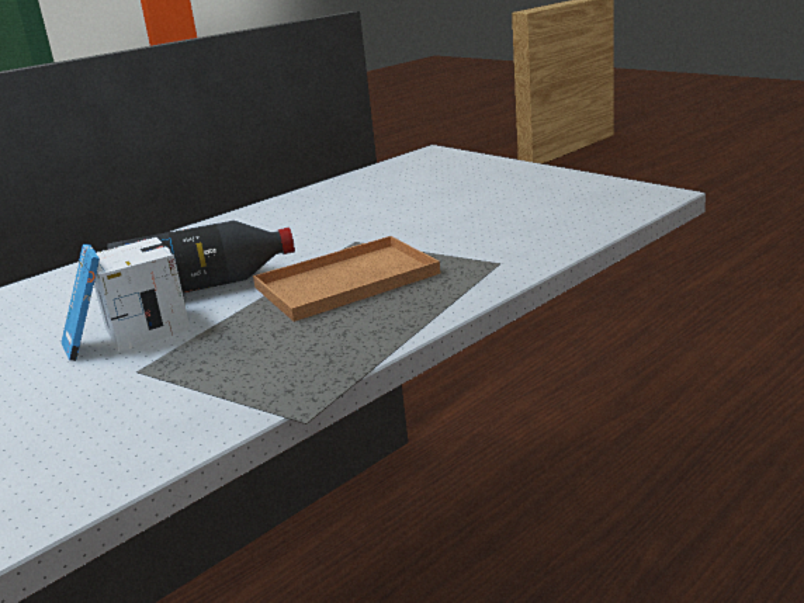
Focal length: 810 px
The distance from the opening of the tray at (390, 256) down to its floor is 0.013 m.
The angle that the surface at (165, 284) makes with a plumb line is 0 deg.
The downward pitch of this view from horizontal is 25 deg.
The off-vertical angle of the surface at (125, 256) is 90 deg.
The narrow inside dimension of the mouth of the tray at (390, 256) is 0.104 m.
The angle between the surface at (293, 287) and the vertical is 90 deg.
